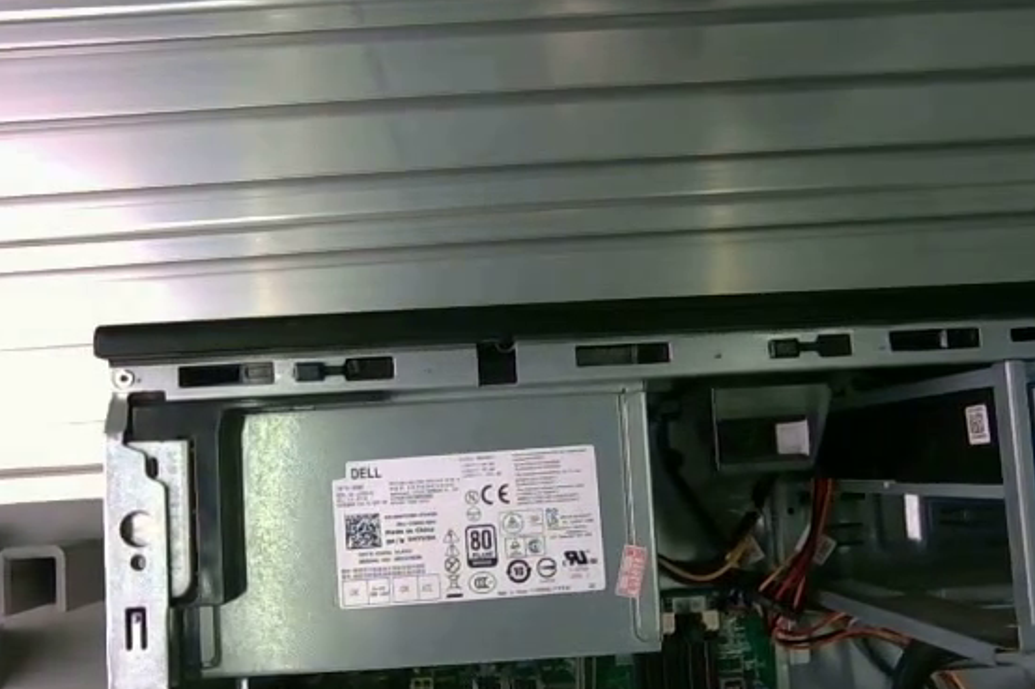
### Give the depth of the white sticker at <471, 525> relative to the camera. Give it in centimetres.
I'd say 22 cm.

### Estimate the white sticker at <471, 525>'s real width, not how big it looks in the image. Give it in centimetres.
Approximately 4 cm.

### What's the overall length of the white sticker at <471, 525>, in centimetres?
Somewhere around 8 cm.

